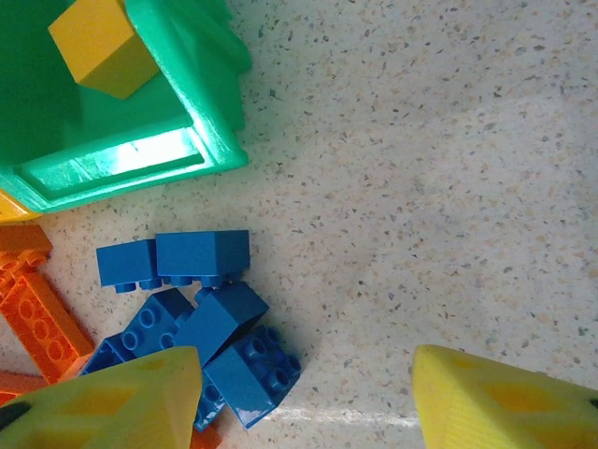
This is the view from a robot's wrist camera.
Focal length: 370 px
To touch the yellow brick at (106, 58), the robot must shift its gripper 9.1 cm left, 6.8 cm up and 11.6 cm forward.
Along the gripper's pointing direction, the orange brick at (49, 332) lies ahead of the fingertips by 9.4 cm.
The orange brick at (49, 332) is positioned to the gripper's left.
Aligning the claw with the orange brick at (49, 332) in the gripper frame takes 14.9 cm left and 7.6 cm down.
